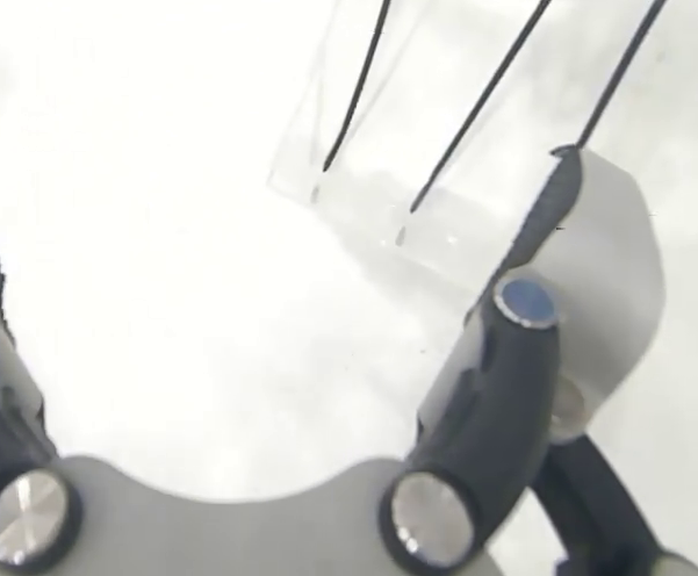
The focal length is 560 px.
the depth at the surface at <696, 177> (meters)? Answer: 0.172 metres
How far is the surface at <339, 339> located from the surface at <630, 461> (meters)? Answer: 0.097 metres
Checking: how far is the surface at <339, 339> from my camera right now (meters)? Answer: 0.221 metres
